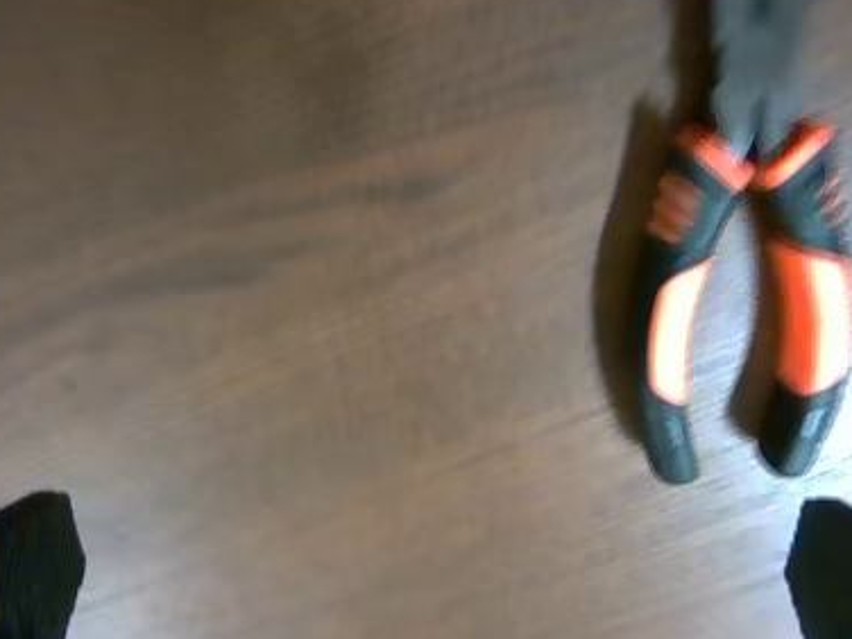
The gripper is lined up with the red-handled pliers once it moves 0.07 meters right and 0.03 meters up.
The forward distance from the fingertips along the gripper's pointing direction to the red-handled pliers is 0.09 meters.
